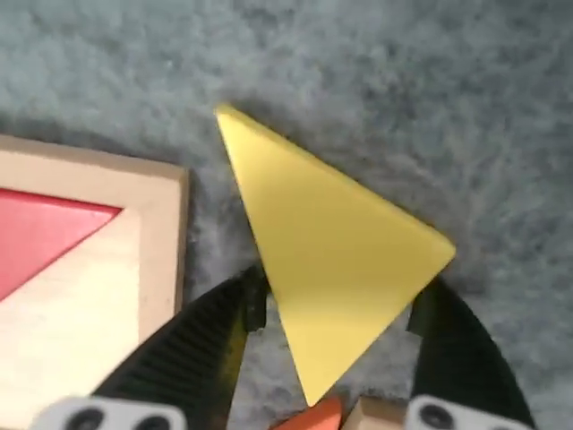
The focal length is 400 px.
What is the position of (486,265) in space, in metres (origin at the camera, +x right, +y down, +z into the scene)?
(0.052, 0.014, 0.111)

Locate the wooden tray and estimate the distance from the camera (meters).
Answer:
(166, 224), 0.096 meters

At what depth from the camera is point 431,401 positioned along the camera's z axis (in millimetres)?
74

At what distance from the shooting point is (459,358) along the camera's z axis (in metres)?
0.087

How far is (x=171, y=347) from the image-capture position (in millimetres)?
87

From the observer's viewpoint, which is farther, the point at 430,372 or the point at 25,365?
the point at 25,365

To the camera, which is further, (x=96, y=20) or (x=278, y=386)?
(x=278, y=386)

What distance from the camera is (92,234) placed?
0.098 meters

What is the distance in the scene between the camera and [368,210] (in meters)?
0.097

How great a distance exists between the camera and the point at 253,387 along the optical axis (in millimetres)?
132

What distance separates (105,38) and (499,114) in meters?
0.090

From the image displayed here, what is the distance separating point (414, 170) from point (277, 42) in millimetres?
44

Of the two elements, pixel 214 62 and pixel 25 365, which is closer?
pixel 214 62

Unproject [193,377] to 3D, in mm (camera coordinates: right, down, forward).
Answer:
(-21, 33, 83)

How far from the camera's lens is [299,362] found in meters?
0.116

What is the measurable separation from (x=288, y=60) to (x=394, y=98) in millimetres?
25

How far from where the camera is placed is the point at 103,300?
11.5cm

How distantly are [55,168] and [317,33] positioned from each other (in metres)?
0.065
